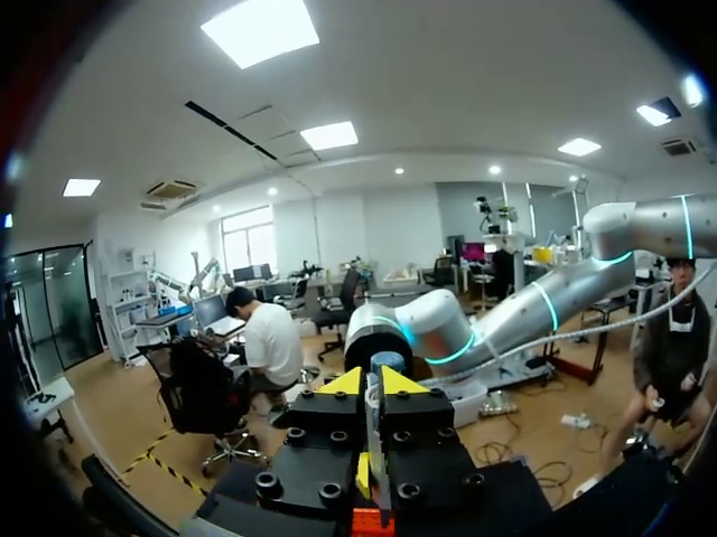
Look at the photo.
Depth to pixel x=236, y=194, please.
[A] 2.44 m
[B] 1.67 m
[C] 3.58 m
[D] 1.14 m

[C]

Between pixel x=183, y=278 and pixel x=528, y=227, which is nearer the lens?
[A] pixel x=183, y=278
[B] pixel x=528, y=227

[A]

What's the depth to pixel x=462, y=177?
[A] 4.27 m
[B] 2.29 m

[A]

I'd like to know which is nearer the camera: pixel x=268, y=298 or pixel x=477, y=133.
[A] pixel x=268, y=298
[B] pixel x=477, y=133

[B]

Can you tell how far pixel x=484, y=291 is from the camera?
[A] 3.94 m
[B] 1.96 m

[A]

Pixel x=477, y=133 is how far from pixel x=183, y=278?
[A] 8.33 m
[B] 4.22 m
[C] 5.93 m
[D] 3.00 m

[C]

